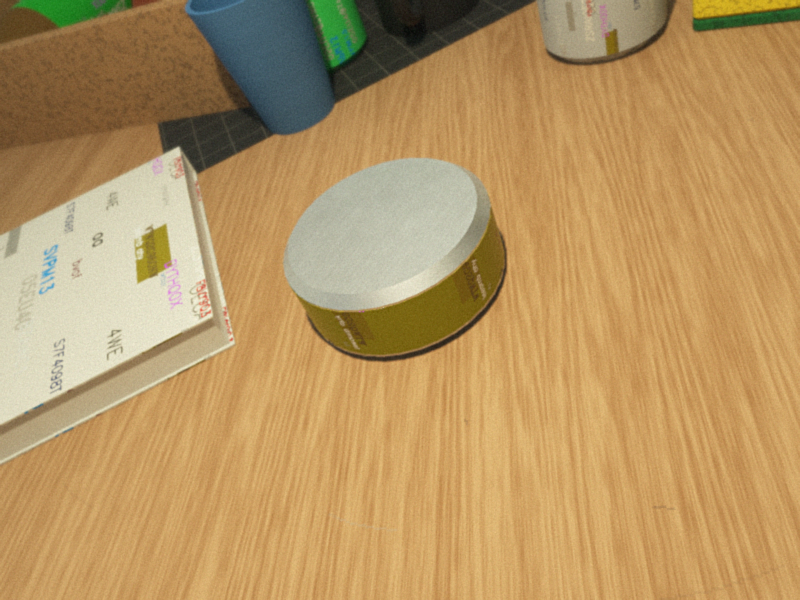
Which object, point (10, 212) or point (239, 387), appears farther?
point (10, 212)

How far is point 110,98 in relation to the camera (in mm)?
468

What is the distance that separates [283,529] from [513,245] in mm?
141

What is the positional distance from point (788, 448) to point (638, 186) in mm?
125

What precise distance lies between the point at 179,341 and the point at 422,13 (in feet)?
0.89

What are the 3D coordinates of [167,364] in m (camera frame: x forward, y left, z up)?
(0.274, 0.100, -0.028)

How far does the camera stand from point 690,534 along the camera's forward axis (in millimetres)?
170

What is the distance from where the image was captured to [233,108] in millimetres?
446

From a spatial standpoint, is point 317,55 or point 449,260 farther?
point 317,55

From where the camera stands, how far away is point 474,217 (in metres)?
0.23

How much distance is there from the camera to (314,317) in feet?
0.80

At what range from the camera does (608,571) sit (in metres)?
0.17

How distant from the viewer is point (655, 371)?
0.20 metres

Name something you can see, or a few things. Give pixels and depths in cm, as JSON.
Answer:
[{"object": "can", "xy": [396, 256], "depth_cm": 22.9}]

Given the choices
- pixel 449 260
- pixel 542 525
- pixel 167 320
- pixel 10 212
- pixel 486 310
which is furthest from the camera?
pixel 10 212

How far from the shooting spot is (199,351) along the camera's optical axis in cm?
27.6

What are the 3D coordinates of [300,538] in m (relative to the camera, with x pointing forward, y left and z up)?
(0.206, 0.032, -0.077)

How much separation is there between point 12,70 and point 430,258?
1.364ft
